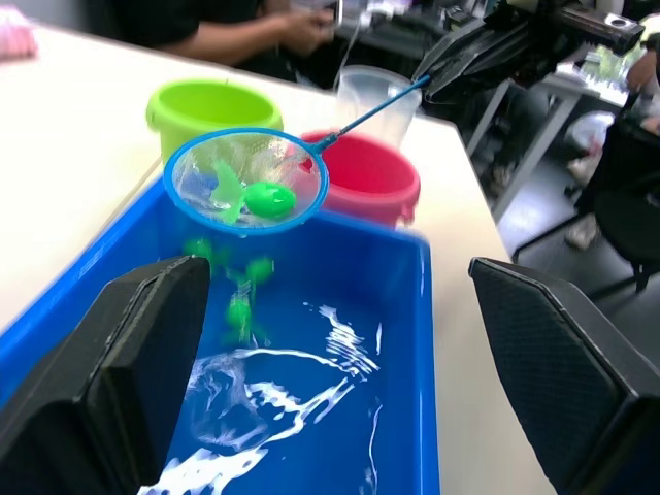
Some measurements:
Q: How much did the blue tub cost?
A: Can't tell from the photo.
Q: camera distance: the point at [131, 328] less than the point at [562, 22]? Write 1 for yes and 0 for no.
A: 1
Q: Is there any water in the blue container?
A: Yes, there is water in it, with light reflecting off the surface.
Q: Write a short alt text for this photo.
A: A robot holds a small blue-rimmed net with a green toy above a blue tub of water, with colourful buckets behind.
